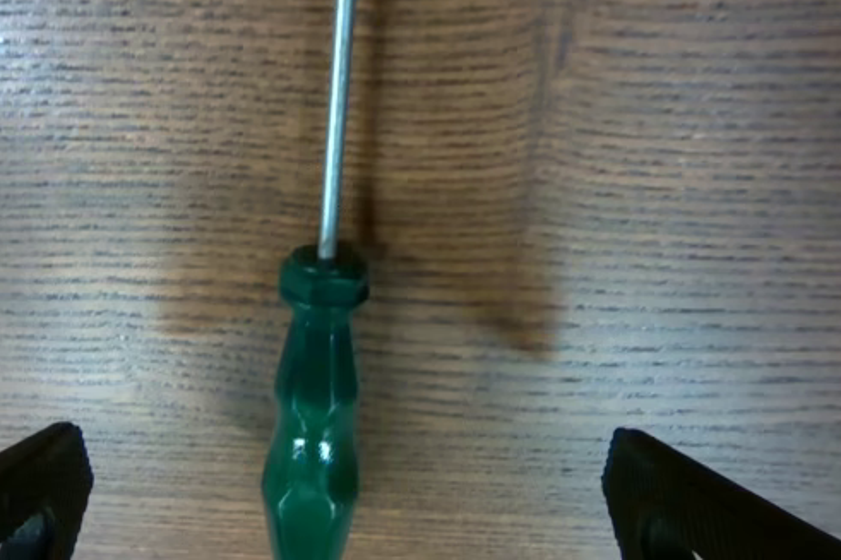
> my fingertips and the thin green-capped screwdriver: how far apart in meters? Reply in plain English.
Estimated at 0.014 m.
